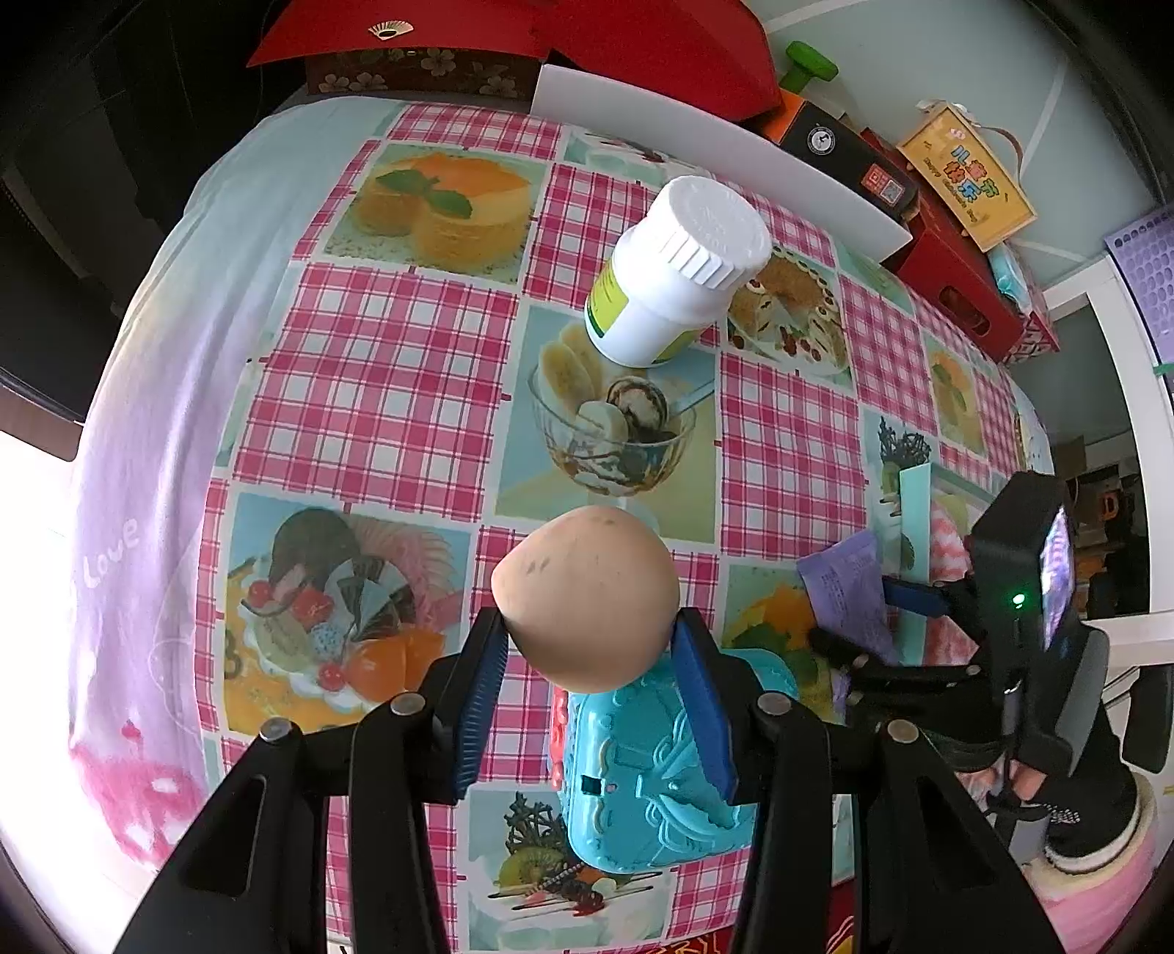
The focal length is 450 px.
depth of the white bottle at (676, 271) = 154 millimeters
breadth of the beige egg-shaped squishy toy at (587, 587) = 45 millimeters
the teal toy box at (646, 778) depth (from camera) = 116 millimeters
